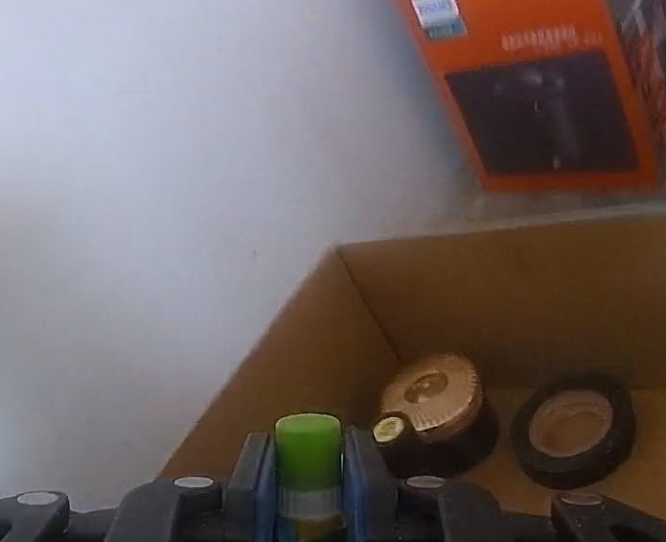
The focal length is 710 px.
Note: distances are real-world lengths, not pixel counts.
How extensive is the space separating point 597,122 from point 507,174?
10.67 inches

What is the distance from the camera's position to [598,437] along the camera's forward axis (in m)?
0.327

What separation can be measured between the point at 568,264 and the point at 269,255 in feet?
2.869

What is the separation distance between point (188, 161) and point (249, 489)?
3.262 feet

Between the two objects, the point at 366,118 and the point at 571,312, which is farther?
the point at 366,118

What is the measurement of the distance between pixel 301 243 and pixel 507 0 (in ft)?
1.845

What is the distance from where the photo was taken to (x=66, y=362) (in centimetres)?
88.8

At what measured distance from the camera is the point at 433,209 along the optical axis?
1.524m

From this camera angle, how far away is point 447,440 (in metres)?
0.355

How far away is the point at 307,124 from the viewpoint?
1.253 meters

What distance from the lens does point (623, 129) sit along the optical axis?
4.044 feet

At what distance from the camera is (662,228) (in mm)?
290

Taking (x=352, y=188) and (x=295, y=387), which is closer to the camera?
(x=295, y=387)

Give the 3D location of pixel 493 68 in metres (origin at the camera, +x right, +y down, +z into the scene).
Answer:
(0.305, -0.384, 1.310)

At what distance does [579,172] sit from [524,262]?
1109mm

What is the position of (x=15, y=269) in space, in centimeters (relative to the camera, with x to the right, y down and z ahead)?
(-39.5, -0.3, 83.7)

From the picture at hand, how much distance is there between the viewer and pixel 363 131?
1364 millimetres

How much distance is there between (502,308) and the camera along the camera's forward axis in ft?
1.203

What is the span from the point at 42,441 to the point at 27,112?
42.4 centimetres

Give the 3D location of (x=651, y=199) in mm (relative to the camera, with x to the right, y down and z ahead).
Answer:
(599, -136, 1259)

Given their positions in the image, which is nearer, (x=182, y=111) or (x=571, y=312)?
(x=571, y=312)

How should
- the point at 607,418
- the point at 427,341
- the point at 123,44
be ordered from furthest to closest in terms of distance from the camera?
the point at 123,44, the point at 427,341, the point at 607,418

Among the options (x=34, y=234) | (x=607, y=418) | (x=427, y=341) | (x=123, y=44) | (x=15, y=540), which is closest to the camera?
(x=15, y=540)
